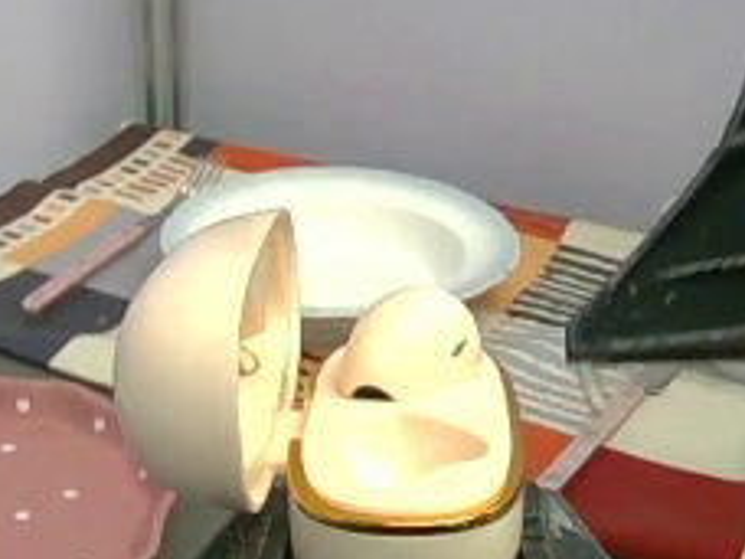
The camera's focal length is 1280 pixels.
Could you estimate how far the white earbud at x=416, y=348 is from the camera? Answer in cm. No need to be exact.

13

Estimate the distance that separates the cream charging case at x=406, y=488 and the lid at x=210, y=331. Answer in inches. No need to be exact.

1

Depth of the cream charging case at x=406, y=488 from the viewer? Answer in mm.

116

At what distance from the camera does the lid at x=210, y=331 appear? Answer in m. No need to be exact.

0.11

